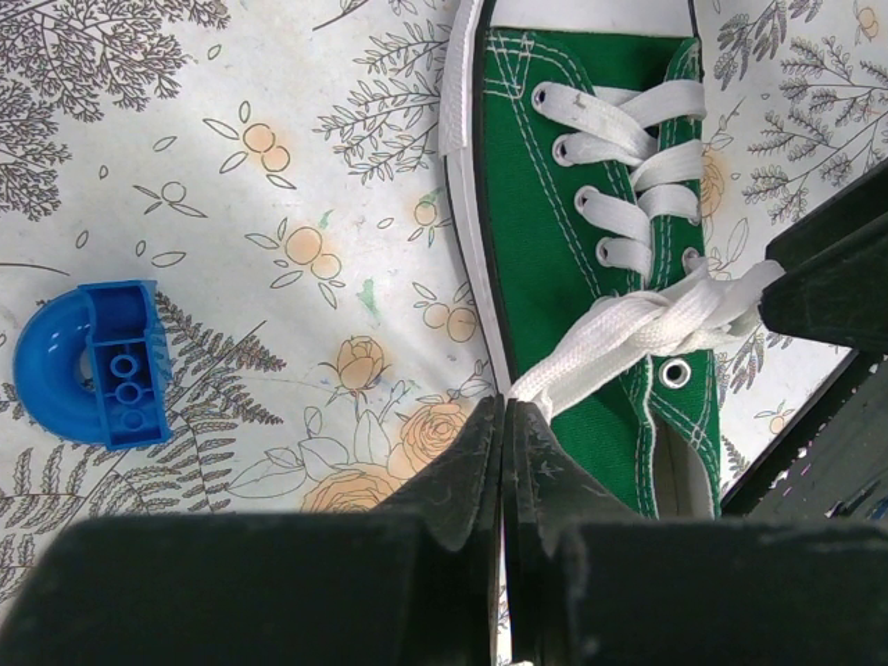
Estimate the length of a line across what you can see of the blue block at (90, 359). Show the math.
Physical size ≈ 4.5 cm
Endpoints: (84, 286), (98, 442)
Apparent size = √((98 − 84)² + (442 − 286)²) = 157 px
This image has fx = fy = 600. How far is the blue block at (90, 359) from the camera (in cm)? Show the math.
Distance from the camera = focal length × physical size ÷ apparent size = 600 × 4.5 ÷ 157 = 17.2 cm
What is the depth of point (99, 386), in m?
0.167
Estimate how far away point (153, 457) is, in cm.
19.2
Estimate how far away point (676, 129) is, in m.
0.181
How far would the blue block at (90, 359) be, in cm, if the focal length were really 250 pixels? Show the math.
Distance from the camera = focal length × physical size ÷ apparent size = 250 × 4.5 ÷ 157 = 7.2 cm
